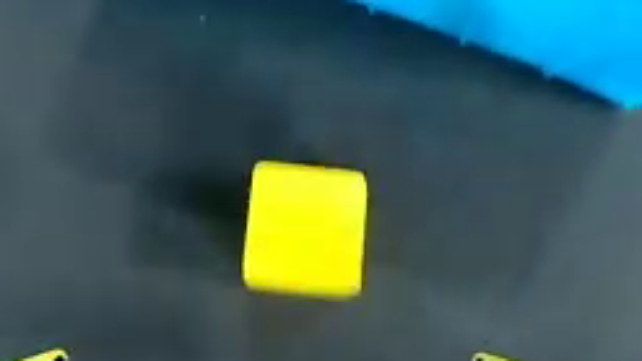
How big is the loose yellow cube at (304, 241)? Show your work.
Real size ≈ 3.3 cm
Edge pixels: (300, 293), (312, 167)
Size in the image = sqrt((312 - 300)^2 + (293 - 167)^2) = 127 px
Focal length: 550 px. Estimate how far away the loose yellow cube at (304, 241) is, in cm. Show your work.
Depth = focal length * real size / size in the image = 550 * 3.3 / 127 = 14.3 cm
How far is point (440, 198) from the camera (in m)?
0.174
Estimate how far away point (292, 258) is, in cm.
13.8
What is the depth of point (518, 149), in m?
0.179
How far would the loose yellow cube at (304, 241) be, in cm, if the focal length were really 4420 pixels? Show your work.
Depth = focal length * real size / size in the image = 4420 * 3.3 / 127 = 114.9 cm
